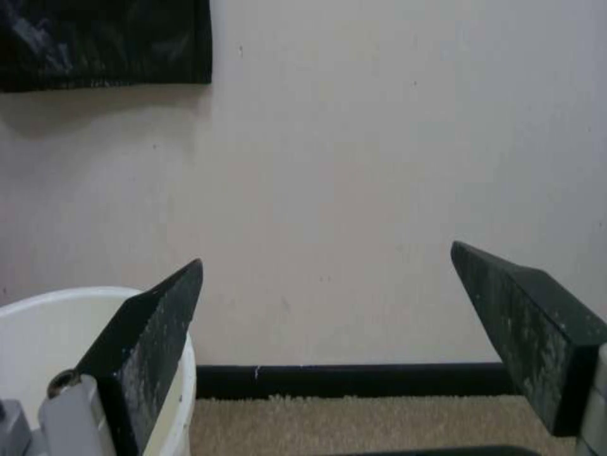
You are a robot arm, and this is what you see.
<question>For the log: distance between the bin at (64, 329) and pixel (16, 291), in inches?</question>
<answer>11in.</answer>
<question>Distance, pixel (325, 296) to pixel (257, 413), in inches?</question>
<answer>8in.</answer>
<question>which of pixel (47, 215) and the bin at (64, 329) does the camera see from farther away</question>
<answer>Pixel (47, 215).</answer>
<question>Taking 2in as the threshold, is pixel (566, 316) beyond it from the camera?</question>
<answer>Yes.</answer>
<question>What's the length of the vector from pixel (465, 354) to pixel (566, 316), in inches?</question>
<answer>21in.</answer>
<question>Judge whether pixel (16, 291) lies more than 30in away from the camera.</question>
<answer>No.</answer>
